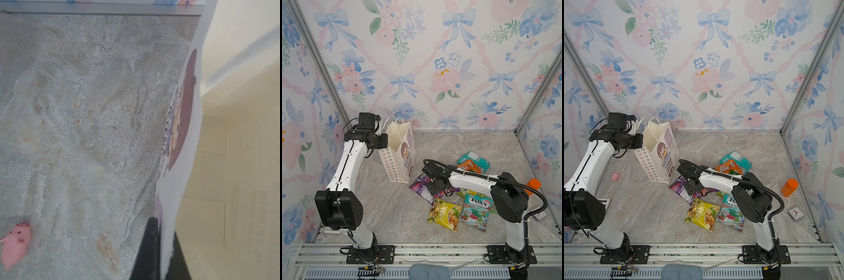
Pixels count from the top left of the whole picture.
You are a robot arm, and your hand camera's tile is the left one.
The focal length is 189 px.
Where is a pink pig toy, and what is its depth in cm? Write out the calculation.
Position in the image: (16, 244)
Endpoints: (6, 235), (25, 254)
Size in the image = sqrt((25 - 6)^2 + (254 - 235)^2) = 27 px
True size ≈ 3.7 cm
Distance from the camera = focal length * true size / size in the image = 189 * 3.7 / 27 = 25.9 cm
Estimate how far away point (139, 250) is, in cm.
7.5
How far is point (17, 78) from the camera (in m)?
0.331
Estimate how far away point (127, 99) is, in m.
0.343
